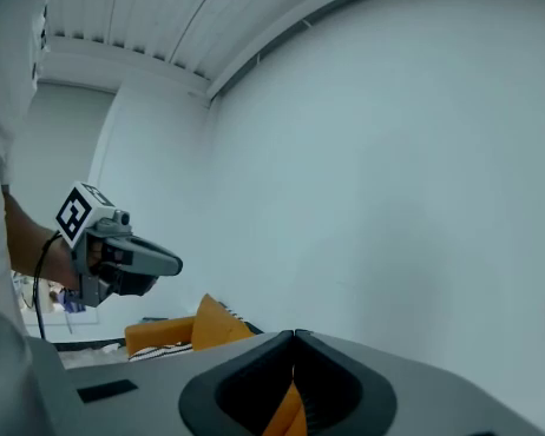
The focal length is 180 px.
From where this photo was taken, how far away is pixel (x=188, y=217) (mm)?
1899

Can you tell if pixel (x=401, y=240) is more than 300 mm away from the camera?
Yes

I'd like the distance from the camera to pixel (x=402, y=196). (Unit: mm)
492

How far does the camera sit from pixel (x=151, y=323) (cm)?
103.4

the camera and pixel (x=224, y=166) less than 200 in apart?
Yes

